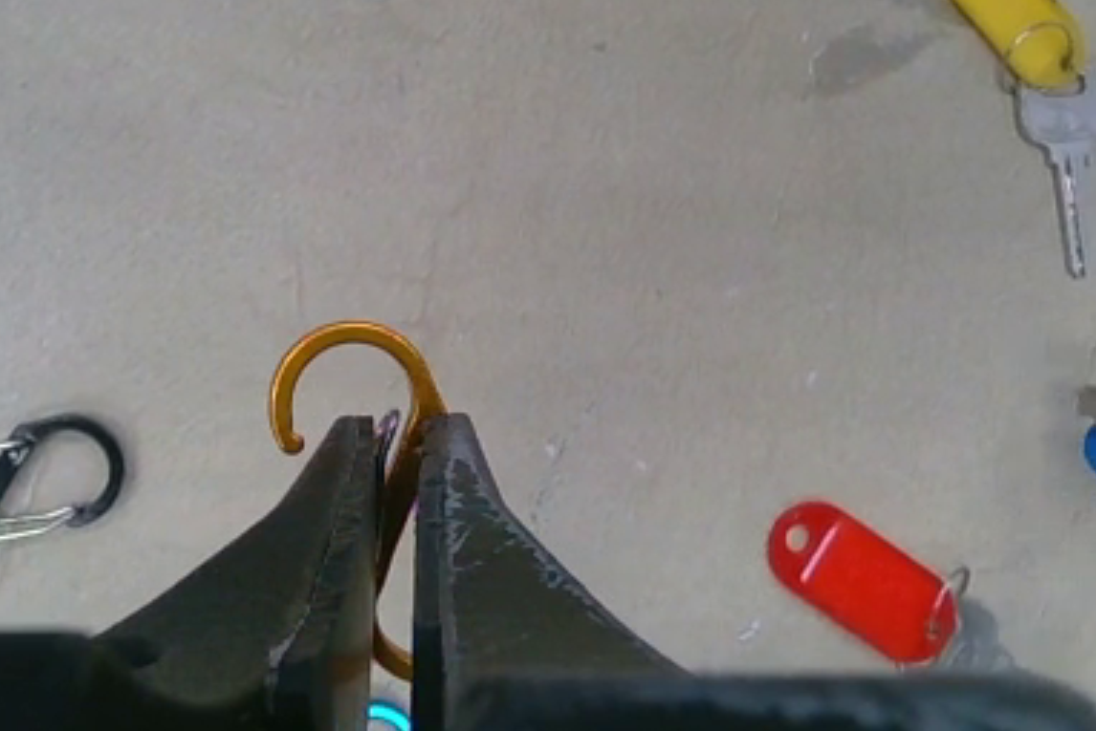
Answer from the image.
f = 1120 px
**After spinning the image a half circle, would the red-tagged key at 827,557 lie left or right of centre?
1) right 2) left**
2) left

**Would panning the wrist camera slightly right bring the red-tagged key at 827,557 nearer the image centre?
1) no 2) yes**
2) yes

